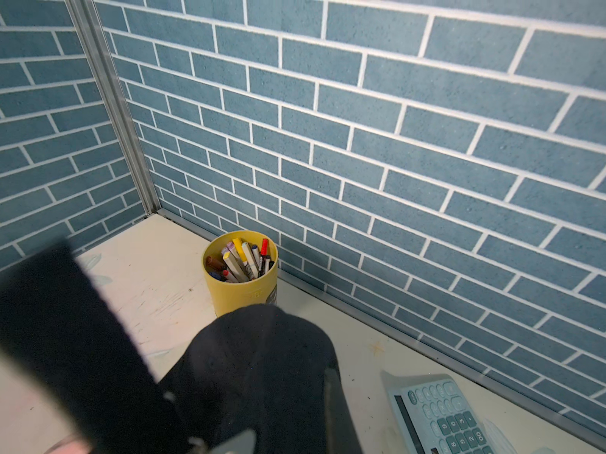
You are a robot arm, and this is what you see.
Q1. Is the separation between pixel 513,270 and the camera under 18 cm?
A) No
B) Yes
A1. A

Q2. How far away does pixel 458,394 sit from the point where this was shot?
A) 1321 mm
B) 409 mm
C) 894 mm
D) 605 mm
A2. B

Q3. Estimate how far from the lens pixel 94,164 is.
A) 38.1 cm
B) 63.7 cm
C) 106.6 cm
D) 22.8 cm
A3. B

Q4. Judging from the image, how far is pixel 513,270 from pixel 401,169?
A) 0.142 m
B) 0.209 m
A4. B

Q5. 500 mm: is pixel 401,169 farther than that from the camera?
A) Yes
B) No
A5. B

